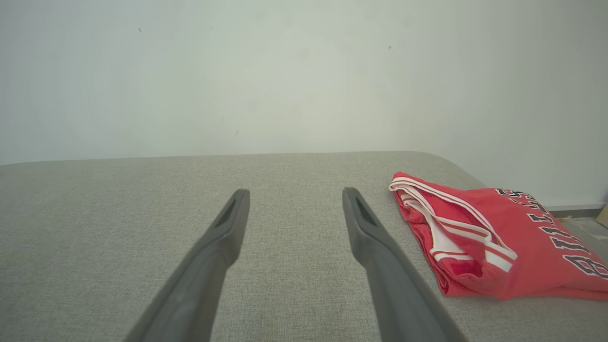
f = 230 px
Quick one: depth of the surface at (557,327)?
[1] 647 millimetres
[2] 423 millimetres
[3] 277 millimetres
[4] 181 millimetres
[4]
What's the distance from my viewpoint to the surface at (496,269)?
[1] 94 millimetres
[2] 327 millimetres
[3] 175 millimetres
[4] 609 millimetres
[3]
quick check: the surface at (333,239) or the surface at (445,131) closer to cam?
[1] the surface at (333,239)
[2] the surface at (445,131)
[1]
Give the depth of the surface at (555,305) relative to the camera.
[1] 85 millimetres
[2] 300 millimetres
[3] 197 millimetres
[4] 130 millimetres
[3]
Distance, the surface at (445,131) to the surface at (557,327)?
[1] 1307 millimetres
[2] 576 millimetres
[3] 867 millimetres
[2]
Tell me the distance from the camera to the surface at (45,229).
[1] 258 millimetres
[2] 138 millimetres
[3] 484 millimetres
[1]
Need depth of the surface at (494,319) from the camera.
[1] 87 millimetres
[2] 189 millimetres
[2]
